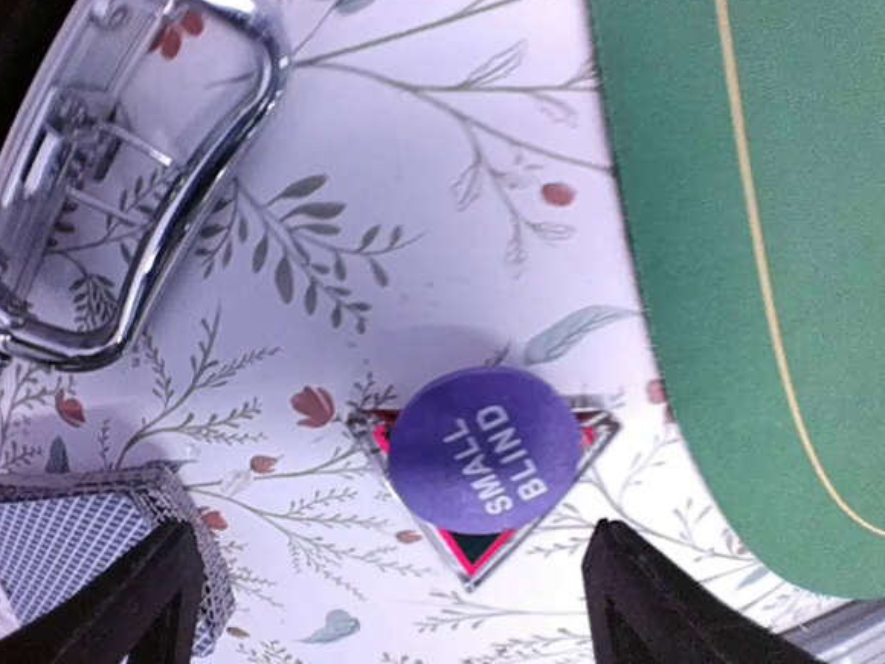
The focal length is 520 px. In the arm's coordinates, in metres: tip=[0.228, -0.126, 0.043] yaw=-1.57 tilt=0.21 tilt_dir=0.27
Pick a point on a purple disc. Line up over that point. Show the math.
Purple disc: at (485, 449)
Going straight down, the gripper lands at: (400, 481)
Gap right in the image ≈ 0.020 m
Gap up in the image ≈ 0.009 m
Image right, in the arm's axes = (cos(yaw), sin(yaw)) = (cos(-1.57), sin(-1.57)) = (0.001, -1.000)
Image up, in the arm's axes = (-sin(yaw), cos(yaw)) = (1.000, 0.001)
Move = gap right · image right + gap up · image up = 0.020 · (0.001, -1.000) + 0.009 · (1.000, 0.001) = (0.009, -0.020) m
Target = tip + move = (0.228, -0.126) + (0.009, -0.020) = (0.237, -0.146) m
Distance to move = √(0.009² + (-0.020)²) = 0.022 m
Lined up already (within 0.02 m)? 0.022 ≥ 0.02, so no
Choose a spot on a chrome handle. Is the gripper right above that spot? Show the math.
Chrome handle: at (22, 336)
Going straight down, the gripper lands at: (400, 481)
Gap right in the image ≈ -0.094 m
Gap up in the image ≈ 0.036 m
Image right, in the arm's axes = (cos(yaw), sin(yaw)) = (cos(-1.57), sin(-1.57)) = (0.001, -1.000)
Image up, in the arm's axes = (-sin(yaw), cos(yaw)) = (1.000, 0.001)
Move = gap right · image right + gap up · image up = -0.094 · (0.001, -1.000) + 0.036 · (1.000, 0.001) = (0.036, 0.094) m
Target = tip + move = (0.228, -0.126) + (0.036, 0.094) = (0.264, -0.032) m
Distance to move = √(0.036² + 0.094²) = 0.101 m
Lined up (within 0.02 m)? 0.101 ≥ 0.02, so no
